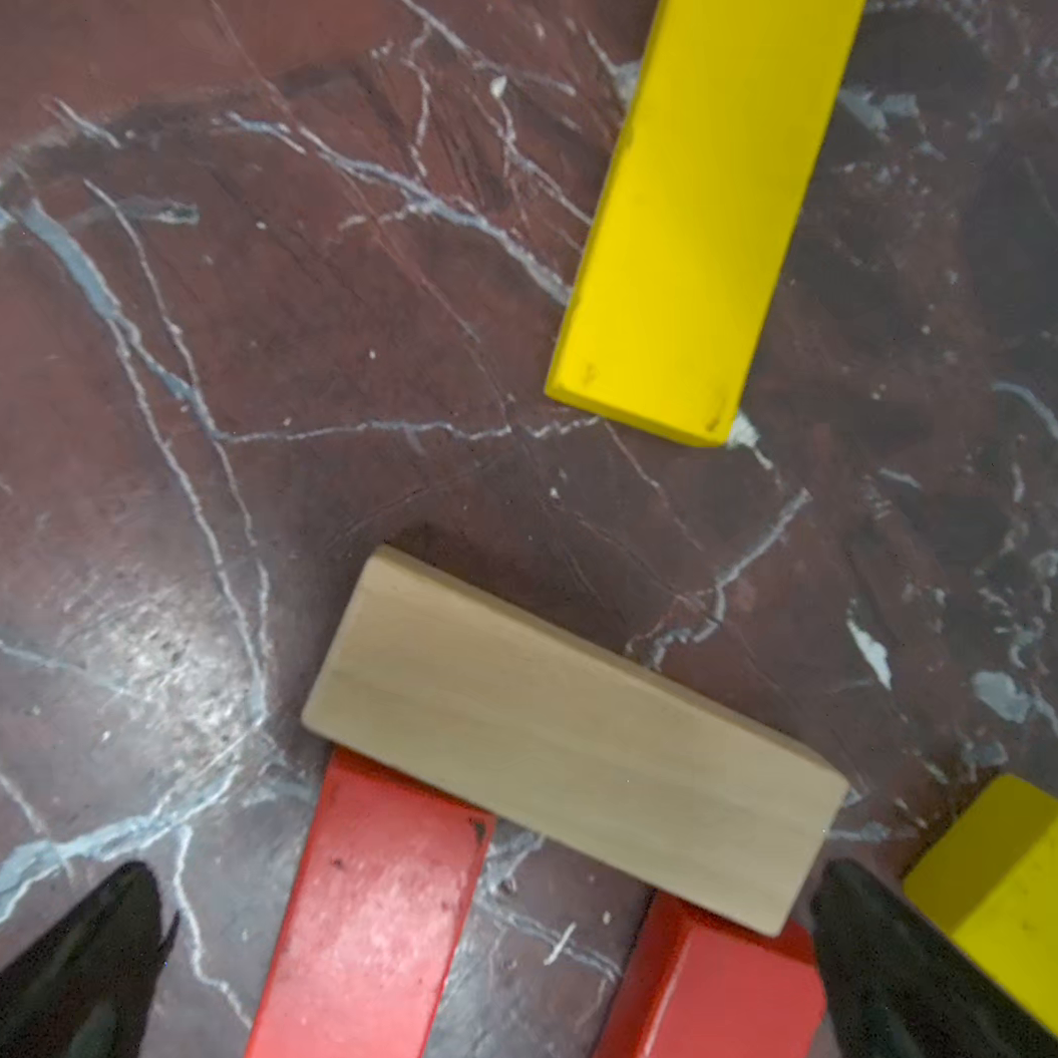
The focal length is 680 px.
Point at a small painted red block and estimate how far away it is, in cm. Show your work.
Pixel: (396, 842)
Edge pixels: (281, 932), (444, 980)
Size in pixels = √((444 - 281)² + (980 - 932)²) = 170 px
True size ≈ 2.9 cm
Distance = focal length · true size / size in pixels = 680 · 2.9 / 170 = 11.6 cm
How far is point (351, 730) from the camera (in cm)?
11.1
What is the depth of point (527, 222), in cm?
12.0
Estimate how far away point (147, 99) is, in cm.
11.5
